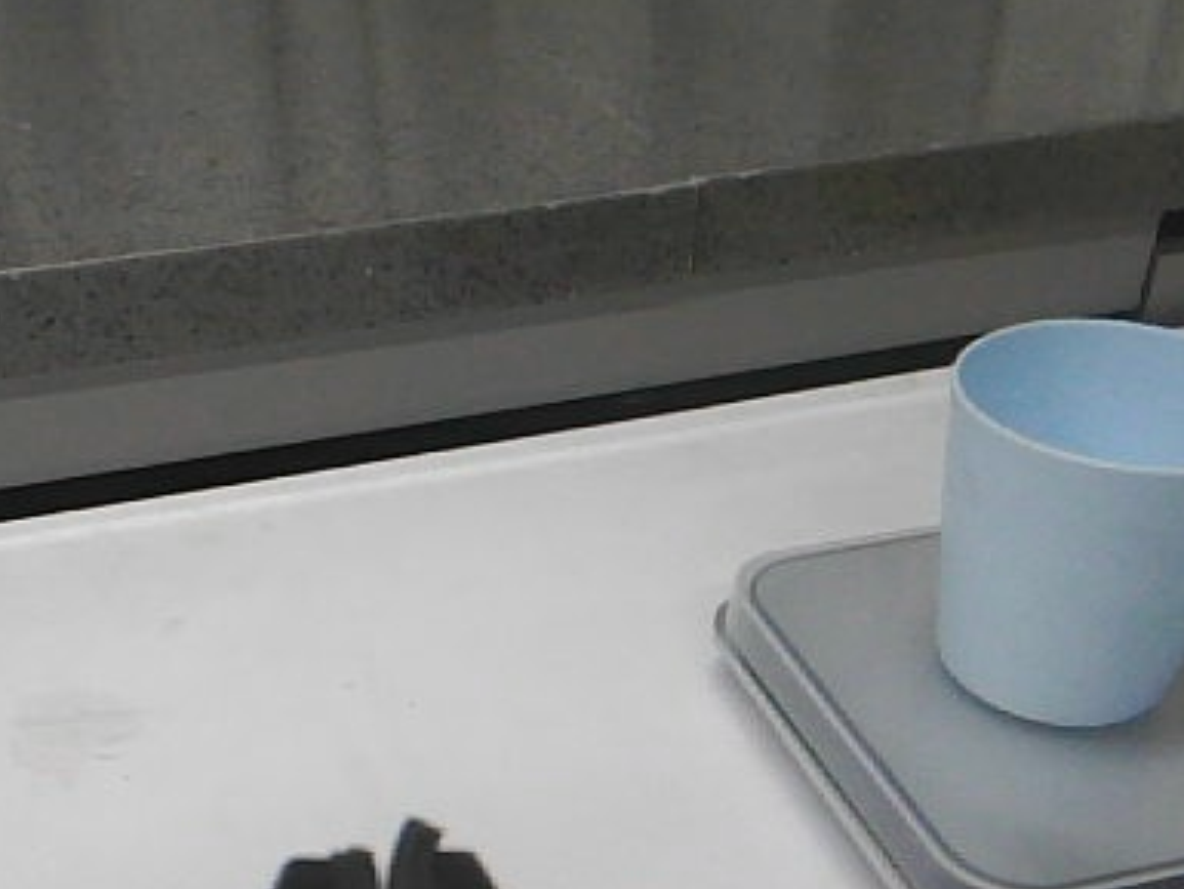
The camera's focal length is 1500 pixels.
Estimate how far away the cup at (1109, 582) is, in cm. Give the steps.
Real size ≈ 10.2 cm
Edges: (1097, 725), (1132, 324)
Size in pixels = √((1132 - 1097)² + (725 - 324)²) = 403 px
Distance = focal length · real size / size in pixels = 1500 · 10.2 / 403 = 38.0 cm
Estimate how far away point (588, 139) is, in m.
0.60
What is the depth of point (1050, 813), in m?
0.36
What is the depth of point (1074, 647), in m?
0.37
